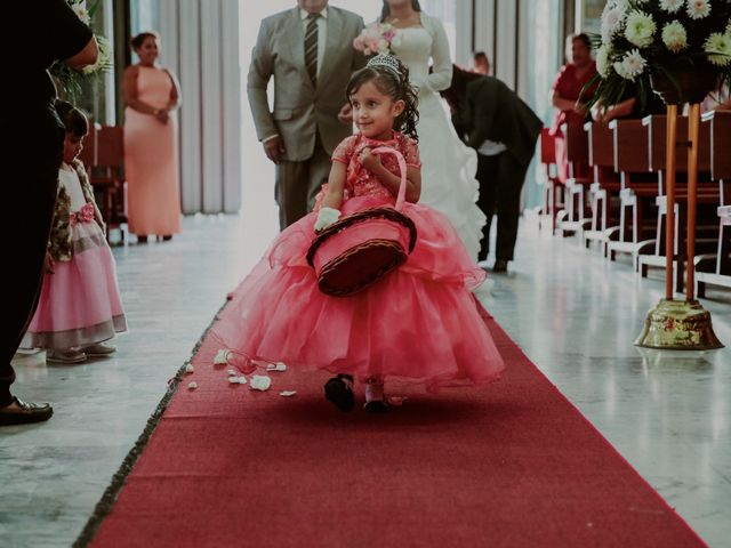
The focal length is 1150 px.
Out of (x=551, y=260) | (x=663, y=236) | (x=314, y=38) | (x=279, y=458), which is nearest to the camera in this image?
(x=279, y=458)

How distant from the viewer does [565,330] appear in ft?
17.4

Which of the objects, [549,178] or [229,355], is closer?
[229,355]

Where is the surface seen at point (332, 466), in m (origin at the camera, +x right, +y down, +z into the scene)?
(-0.08, 0.46, 2.76)

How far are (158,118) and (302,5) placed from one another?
576cm

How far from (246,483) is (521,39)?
1502 cm

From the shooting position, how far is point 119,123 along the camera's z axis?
46.8 ft

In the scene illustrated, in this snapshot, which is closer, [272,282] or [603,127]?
[272,282]

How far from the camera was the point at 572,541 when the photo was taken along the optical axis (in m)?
2.20

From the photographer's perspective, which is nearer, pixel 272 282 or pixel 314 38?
pixel 272 282

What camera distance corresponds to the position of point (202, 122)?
17344 millimetres

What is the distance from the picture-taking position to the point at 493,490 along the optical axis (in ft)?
8.37

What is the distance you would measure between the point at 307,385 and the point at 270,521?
159 cm

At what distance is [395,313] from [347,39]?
2.95 metres

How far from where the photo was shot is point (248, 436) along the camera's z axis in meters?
3.10

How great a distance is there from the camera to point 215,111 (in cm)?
1730

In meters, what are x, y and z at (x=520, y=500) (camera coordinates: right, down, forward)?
(0.33, 0.49, 2.47)

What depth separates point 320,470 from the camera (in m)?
2.72

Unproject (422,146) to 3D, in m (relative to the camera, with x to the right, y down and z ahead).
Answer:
(0.33, -0.75, 6.70)

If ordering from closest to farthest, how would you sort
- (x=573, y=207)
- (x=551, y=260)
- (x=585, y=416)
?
(x=585, y=416) → (x=551, y=260) → (x=573, y=207)

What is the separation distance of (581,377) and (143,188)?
7876 mm

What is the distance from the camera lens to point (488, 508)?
2410mm

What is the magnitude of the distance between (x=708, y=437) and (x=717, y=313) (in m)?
2.88
